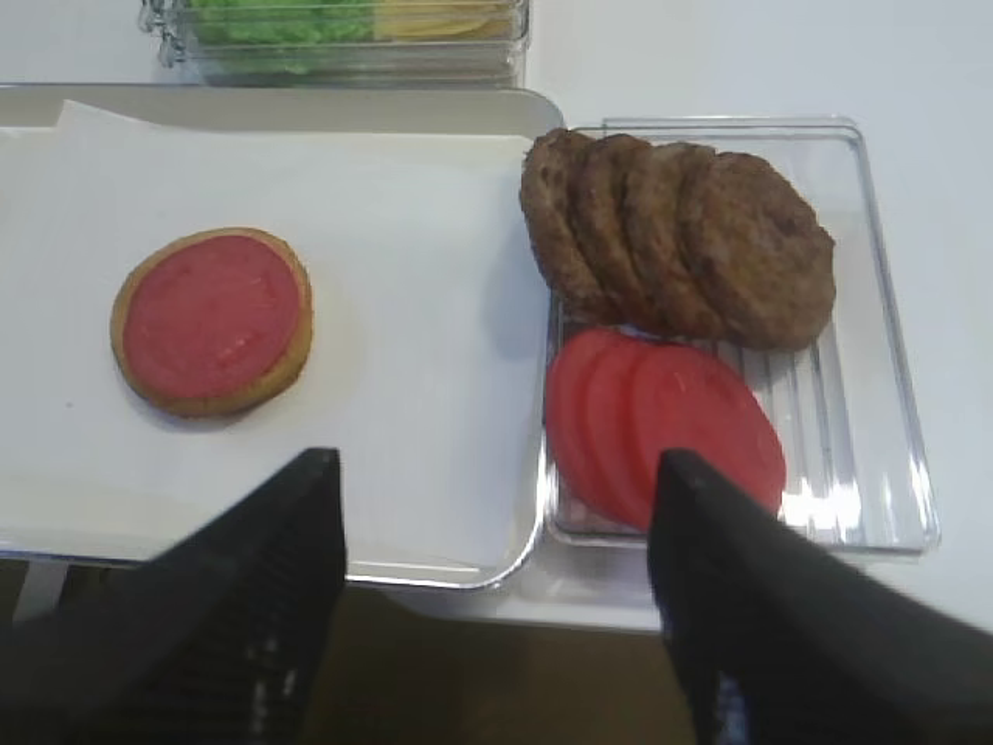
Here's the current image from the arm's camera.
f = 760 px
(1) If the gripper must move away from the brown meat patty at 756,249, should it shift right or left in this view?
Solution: left
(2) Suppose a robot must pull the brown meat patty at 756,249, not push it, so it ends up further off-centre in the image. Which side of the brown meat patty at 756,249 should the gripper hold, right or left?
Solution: right
